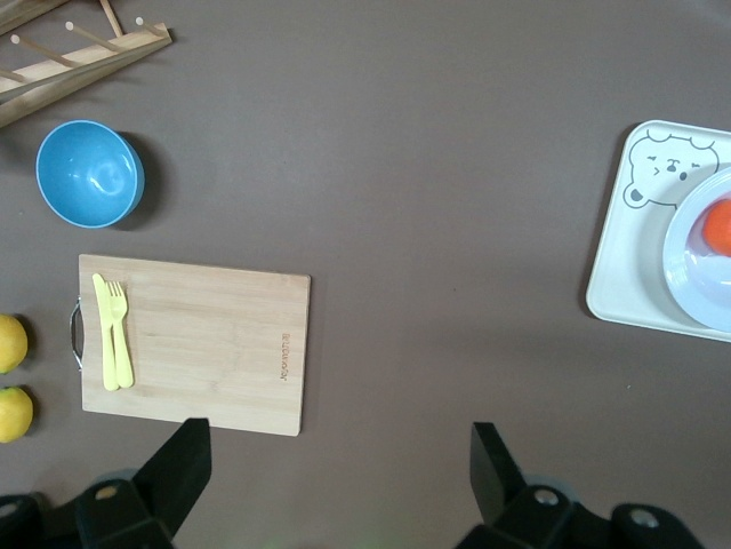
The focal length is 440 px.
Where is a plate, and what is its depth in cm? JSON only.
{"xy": [697, 273], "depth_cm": 59.6}
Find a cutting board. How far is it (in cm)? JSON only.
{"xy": [217, 336], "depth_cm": 63.1}
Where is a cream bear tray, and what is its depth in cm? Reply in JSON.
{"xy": [668, 157], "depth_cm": 57.5}
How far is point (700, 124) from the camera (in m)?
0.57
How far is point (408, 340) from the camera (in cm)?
63.1
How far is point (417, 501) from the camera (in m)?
0.67
